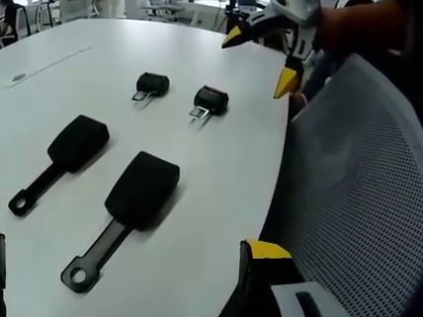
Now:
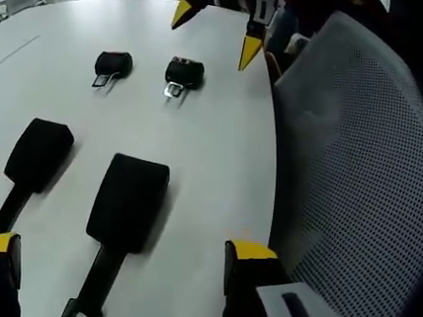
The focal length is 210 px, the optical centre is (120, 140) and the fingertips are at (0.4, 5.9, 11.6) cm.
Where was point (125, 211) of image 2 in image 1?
[139, 193]
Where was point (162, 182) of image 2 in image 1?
[172, 177]
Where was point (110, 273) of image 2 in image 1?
[115, 242]
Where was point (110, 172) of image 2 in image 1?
[132, 164]
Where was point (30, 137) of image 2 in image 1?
[73, 129]
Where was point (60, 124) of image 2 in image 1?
[101, 123]
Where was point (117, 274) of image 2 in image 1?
[120, 244]
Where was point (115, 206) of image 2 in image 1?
[131, 188]
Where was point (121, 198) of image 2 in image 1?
[137, 182]
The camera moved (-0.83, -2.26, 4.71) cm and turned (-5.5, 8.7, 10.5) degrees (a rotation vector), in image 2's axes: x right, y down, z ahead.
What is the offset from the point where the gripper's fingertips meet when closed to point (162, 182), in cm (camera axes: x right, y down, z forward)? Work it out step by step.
Match in image 1: (172, 177)
Lens distortion: small
Corrected for the turn = (172, 177) rotated by (5.5, -8.7, -10.5) degrees = (143, 149)
Disparity in y = 149 - 182 = -33 px
Pixels from centre = 149 - 140 = 9 px
Depth = (focal length · move down - pixels from centre · move ahead) / disparity = (210 · (-2.26) - 9 · 4.71) / (-33) = (-474.6 - 42.39) / (-33) = -516.99 / (-33) = 15.7 cm
Right of the camera = (x - centre x) · depth / focal length = (162 - 120) · 15.7 / 210 = 3.1 cm
Down from the camera = (y - centre y) · depth / focal length = (182 - 140) · 15.7 / 210 = 3.1 cm
From the fingertips = (right, down, depth) - fingertips = (3.1, 3.1, 15.7) - (0.4, 5.9, 11.6) = (2.7, -2.8, 4.1) cm
Between the fingers? no
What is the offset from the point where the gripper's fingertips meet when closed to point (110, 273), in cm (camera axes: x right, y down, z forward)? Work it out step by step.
Match in image 1: (115, 242)
Lens distortion: too large to triangulate
Estimated depth ≈ 13.7 cm
Right of the camera ≈ -0.8 cm
Down from the camera ≈ 10.2 cm
From the fingertips = (right, down, depth) - fingertips = (-0.8, 10.2, 13.7) - (0.4, 5.9, 11.6) = (-1.2, 4.3, 2.1) cm
Between the fingers? no
